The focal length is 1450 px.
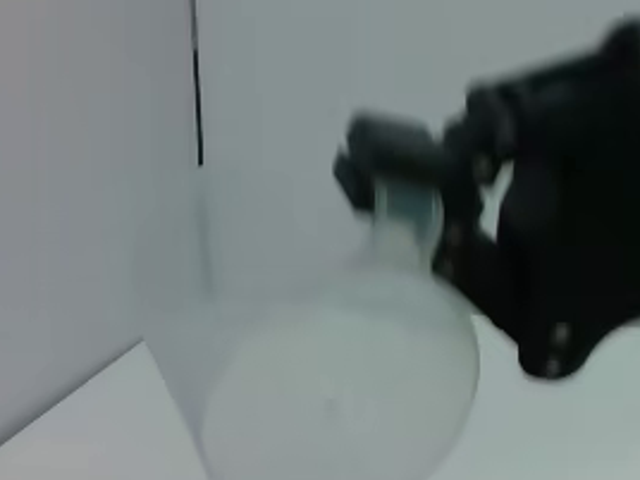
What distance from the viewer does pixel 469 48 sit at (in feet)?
2.746

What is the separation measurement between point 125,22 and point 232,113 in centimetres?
11.1

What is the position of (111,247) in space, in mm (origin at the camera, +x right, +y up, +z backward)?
(-114, -4, -803)

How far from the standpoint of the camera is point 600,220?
0.358m

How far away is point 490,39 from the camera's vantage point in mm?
832

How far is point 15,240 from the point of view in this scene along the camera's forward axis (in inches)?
28.12

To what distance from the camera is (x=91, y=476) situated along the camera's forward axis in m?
0.674

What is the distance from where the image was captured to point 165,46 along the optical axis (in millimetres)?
846

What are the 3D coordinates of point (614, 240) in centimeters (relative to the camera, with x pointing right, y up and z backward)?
(7.4, 0.0, -36.1)

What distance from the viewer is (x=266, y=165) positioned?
893 mm

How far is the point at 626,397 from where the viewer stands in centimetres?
74.2

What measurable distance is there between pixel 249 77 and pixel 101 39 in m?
0.127

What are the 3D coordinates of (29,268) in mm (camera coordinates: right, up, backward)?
(-144, -14, -728)

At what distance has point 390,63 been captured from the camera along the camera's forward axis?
0.853 m
